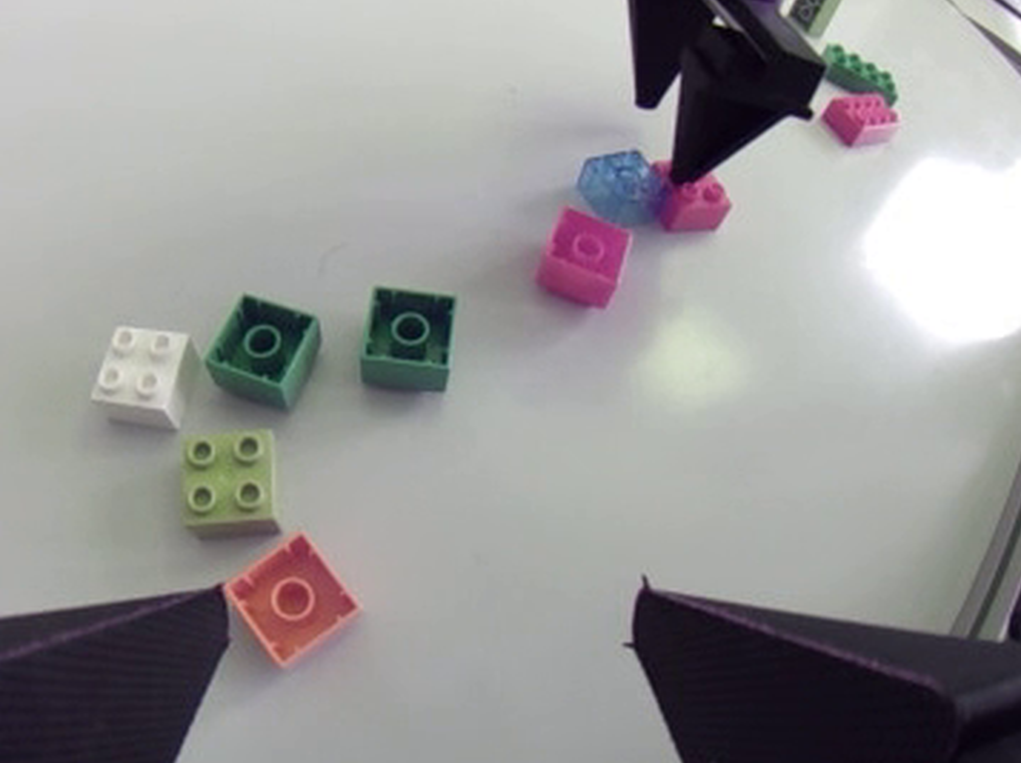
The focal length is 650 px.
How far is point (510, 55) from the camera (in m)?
0.334
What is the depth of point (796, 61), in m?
0.167
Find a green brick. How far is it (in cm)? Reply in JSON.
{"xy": [413, 315], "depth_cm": 23.2}
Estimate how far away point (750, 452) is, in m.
0.243
